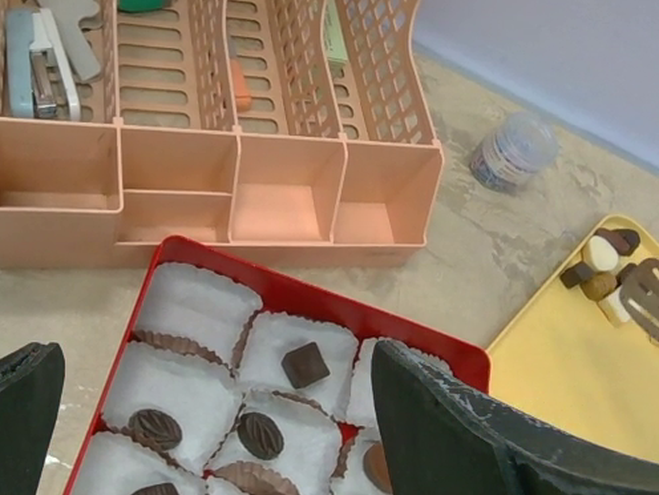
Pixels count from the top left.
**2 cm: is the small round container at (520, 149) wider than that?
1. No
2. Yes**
2

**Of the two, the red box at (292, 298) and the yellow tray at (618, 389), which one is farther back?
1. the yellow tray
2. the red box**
1

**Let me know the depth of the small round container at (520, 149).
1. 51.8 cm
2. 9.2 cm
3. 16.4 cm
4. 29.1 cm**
1

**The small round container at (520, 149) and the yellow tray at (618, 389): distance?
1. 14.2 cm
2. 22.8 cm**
2

